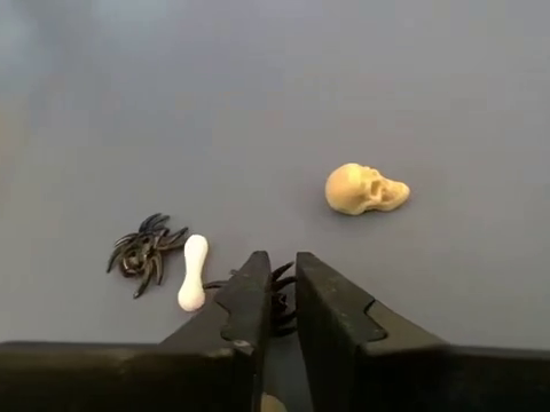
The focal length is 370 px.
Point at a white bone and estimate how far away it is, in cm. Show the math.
Position in the image: (194, 272)
Opposite edges: (190, 311), (195, 235)
Span in the image = √((195 - 190)² + (311 - 235)²) = 76 px
Actual span ≈ 2.6 cm
Distance from the camera = focal length · actual span / span in the image = 370 · 2.6 / 76 = 12.7 cm
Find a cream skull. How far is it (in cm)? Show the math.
Position in the image: (366, 190)
Opposite edges: (325, 188), (408, 188)
Span in the image = 408 - 325 = 83 px
Actual span ≈ 2.5 cm
Distance from the camera = focal length · actual span / span in the image = 370 · 2.5 / 83 = 11.1 cm
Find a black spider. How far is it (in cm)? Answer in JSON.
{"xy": [144, 248], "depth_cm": 13.4}
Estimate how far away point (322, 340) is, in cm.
7.3
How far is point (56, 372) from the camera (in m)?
0.036
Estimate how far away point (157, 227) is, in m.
0.140
